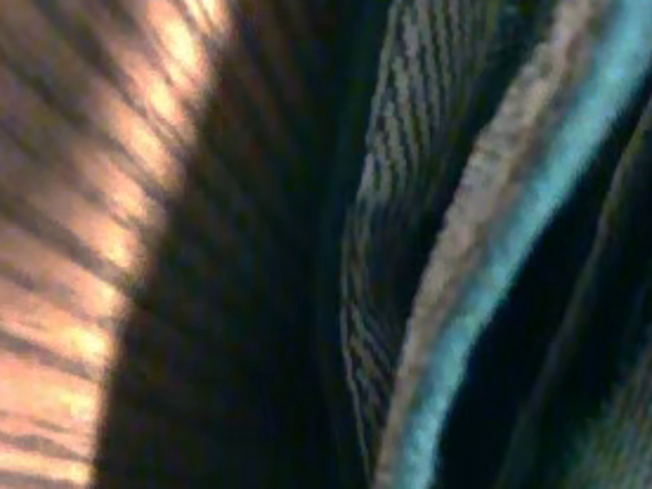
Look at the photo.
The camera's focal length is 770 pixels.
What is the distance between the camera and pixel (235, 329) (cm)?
Maybe 6.4 cm.
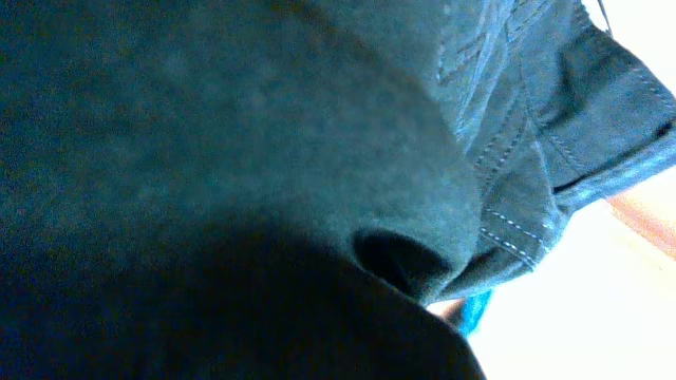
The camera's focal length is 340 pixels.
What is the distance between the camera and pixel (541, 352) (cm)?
Maybe 79.8 cm.
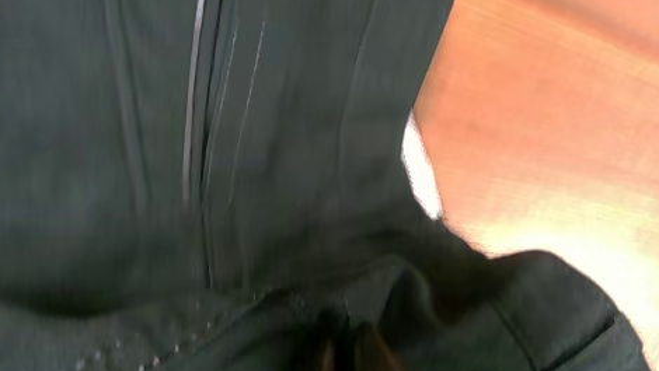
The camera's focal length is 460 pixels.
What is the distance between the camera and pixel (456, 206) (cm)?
Maybe 22.6 cm.
